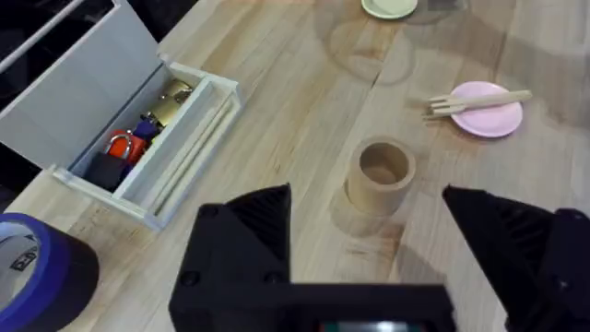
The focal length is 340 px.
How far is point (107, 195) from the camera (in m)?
0.326
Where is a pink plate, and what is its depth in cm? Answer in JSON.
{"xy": [490, 121], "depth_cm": 37.8}
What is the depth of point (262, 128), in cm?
40.5
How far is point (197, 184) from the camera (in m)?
0.374
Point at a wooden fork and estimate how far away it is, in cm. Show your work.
Position in the image: (447, 105)
Edge pixels: (430, 108), (530, 91)
Apparent size = sqrt((530 - 430)^2 + (108 - 91)^2) = 101 px
True size ≈ 11.2 cm
Distance = focal length * true size / apparent size = 340 * 11.2 / 101 = 37.7 cm
